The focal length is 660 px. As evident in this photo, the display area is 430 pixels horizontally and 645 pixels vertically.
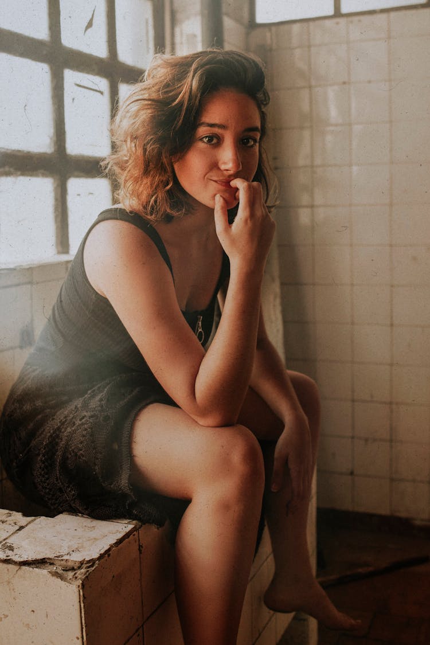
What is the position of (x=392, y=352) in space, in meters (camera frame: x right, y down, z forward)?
(0.63, 0.11, 2.37)

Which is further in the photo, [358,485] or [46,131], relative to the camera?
[358,485]

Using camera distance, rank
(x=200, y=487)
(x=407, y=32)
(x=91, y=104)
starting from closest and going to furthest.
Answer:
(x=200, y=487)
(x=91, y=104)
(x=407, y=32)

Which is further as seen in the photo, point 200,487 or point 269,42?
point 269,42

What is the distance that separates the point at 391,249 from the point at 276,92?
692mm

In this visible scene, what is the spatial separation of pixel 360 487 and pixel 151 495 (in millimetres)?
1613

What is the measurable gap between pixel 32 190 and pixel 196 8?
93 centimetres

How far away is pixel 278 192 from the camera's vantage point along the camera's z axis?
7.93ft

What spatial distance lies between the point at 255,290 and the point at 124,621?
52 centimetres

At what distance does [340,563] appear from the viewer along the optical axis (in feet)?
7.38

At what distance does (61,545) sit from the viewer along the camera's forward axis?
0.93 m

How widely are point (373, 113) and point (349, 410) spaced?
106 centimetres

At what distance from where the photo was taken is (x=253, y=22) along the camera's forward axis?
233 cm

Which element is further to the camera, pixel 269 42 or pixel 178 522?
pixel 269 42

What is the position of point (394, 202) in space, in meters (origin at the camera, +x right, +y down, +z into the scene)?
(0.62, -0.41, 2.28)

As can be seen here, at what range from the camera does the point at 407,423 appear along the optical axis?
2393 mm

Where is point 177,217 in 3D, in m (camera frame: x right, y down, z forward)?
(-0.07, -0.19, 1.21)

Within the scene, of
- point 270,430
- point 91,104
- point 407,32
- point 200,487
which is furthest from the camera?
point 407,32

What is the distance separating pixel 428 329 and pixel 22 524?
168 centimetres

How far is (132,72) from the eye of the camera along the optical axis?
1736mm

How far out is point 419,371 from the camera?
2.34 meters

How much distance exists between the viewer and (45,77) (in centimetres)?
142

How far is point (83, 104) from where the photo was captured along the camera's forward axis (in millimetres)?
1546
